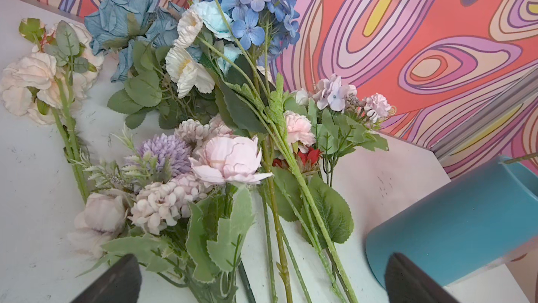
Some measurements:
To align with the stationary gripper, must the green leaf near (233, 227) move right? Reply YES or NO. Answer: YES
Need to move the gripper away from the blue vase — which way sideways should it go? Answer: Left
